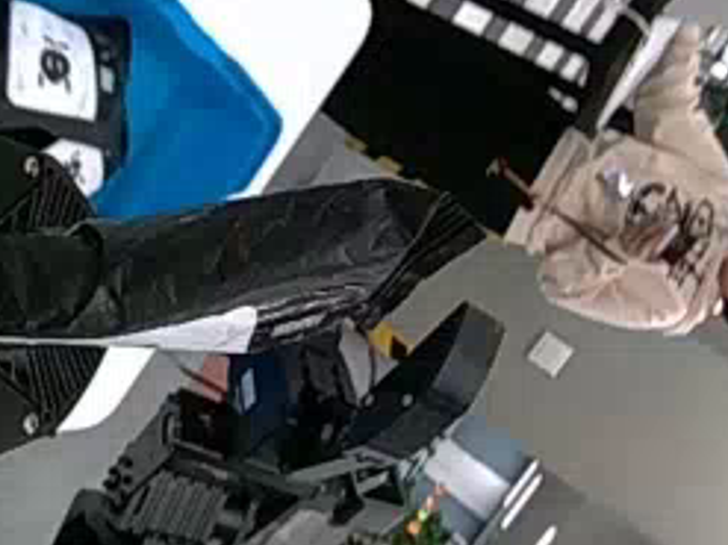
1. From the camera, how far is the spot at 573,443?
Approx. 2.34 m
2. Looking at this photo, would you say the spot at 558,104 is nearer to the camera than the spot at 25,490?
Yes
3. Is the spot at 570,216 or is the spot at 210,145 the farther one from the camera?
The spot at 570,216
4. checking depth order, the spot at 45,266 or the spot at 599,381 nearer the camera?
The spot at 45,266
